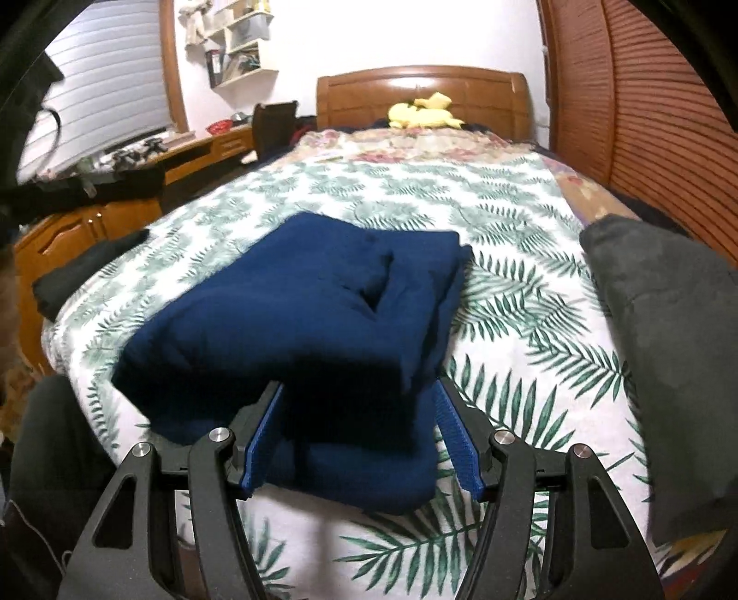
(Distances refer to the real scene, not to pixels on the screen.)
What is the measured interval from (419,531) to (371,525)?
2.5 centimetres

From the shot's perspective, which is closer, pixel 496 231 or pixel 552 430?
pixel 552 430

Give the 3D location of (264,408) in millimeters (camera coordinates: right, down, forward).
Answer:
(-34, 35, 90)

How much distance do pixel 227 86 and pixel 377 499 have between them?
266.5 centimetres

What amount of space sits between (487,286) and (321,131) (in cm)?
172.5

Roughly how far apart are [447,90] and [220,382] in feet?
6.475

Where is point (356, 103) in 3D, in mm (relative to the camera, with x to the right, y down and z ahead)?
(-27, -1388, 1575)

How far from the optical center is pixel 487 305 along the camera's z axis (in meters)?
0.269

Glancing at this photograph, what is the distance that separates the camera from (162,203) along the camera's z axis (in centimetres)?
119.3

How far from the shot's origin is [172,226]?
0.650 m

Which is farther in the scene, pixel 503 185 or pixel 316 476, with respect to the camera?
pixel 503 185

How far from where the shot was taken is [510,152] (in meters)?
1.007

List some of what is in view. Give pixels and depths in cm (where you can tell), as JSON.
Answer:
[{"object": "yellow plush", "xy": [425, 113], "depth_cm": 137.1}, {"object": "bed", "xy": [508, 323], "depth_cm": 23.8}, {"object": "navy garment", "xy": [295, 323]}, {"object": "wooden headboard", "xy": [420, 88], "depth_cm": 140.4}]

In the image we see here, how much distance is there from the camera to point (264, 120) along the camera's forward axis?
121.2 cm

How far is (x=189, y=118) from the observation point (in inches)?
58.75

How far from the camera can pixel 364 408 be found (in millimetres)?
135

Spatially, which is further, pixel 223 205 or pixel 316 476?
pixel 223 205

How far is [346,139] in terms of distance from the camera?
1.447m
